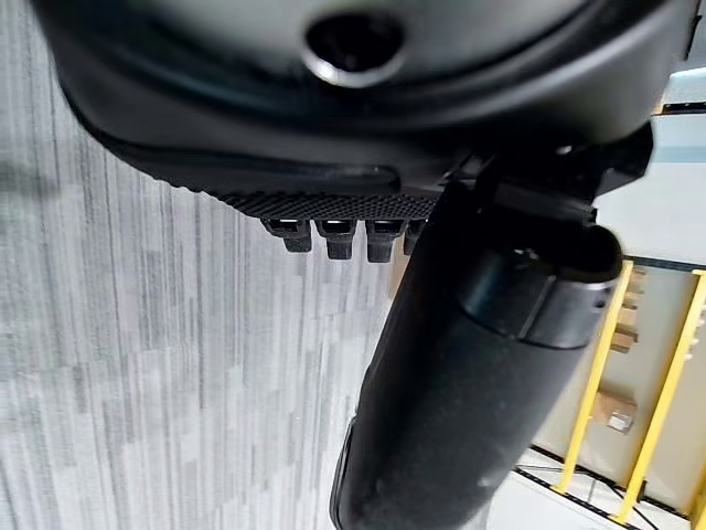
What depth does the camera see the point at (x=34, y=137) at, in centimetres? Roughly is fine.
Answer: 46 centimetres
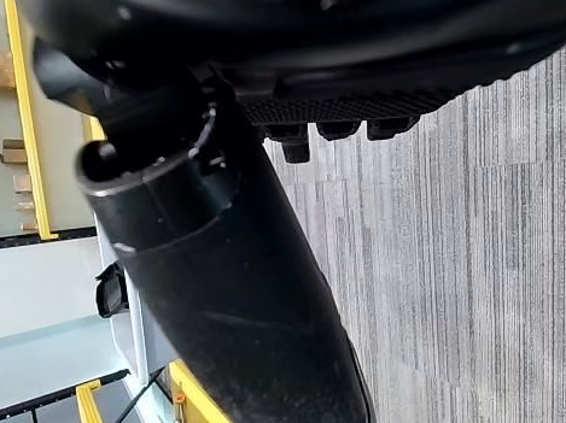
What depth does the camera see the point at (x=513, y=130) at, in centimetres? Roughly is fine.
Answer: 60 centimetres
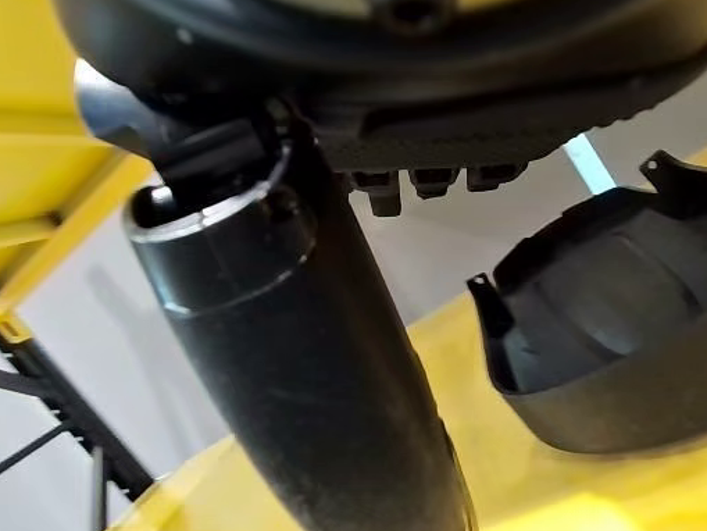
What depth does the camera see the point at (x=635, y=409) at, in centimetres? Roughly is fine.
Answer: 13 centimetres
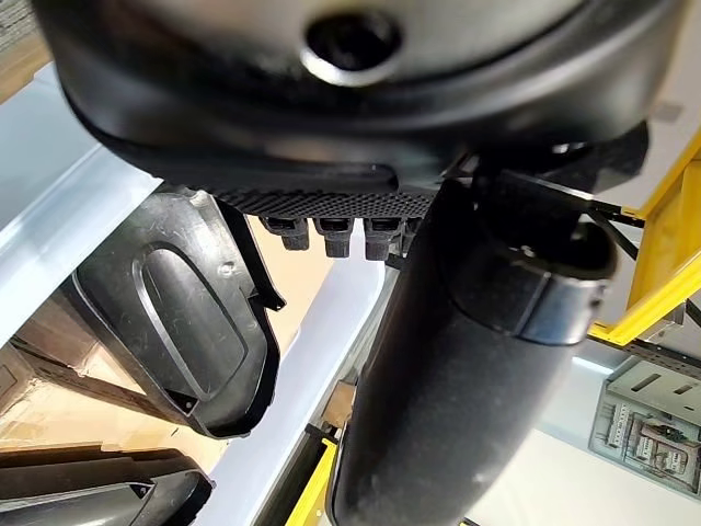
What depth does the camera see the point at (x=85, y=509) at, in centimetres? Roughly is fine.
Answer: 25 centimetres
